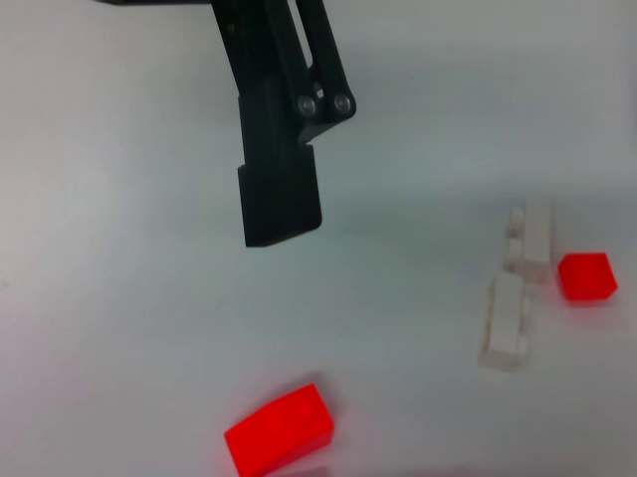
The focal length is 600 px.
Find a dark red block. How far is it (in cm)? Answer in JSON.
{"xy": [587, 277], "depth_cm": 22.1}
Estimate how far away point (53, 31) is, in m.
0.293
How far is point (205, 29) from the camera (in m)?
0.300
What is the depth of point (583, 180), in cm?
25.8
